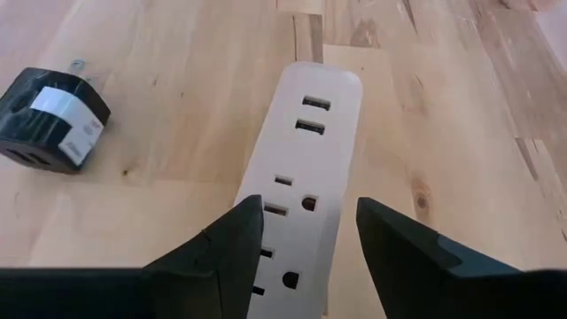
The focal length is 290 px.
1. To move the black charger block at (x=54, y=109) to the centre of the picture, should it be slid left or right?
right
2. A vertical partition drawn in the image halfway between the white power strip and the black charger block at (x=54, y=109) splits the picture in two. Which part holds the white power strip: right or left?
right
